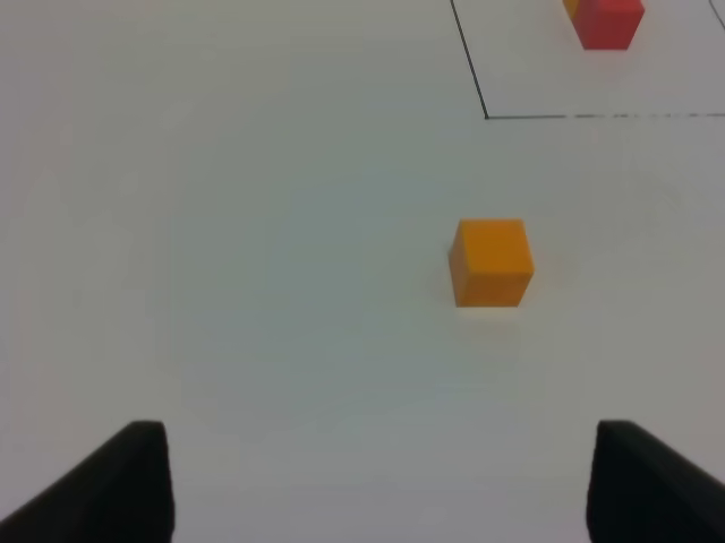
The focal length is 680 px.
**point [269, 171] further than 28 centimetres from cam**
yes

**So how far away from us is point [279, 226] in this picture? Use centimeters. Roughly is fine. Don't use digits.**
forty-five centimetres

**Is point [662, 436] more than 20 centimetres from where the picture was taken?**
yes

